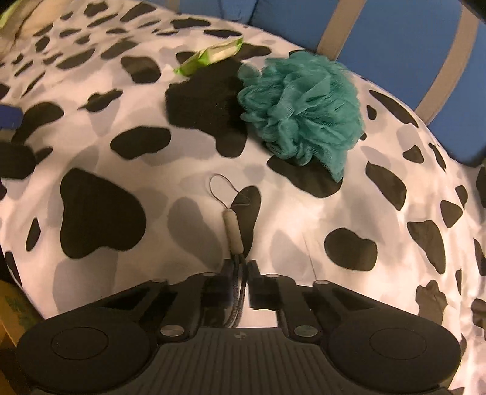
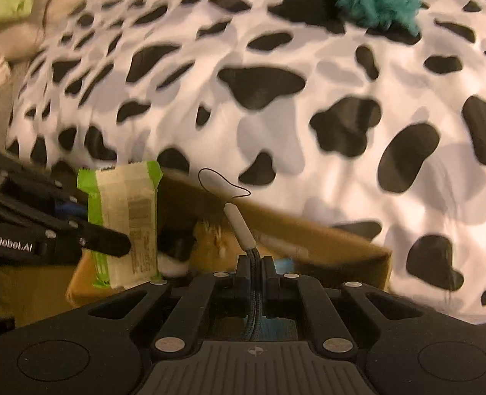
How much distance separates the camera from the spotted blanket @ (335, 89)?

27.1 cm

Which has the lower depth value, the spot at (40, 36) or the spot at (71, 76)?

The spot at (71, 76)

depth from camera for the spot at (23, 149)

48.7 cm

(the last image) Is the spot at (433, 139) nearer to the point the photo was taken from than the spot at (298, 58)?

Yes

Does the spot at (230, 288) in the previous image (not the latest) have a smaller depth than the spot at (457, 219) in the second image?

Yes

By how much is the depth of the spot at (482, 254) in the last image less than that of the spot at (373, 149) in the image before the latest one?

7.1 cm

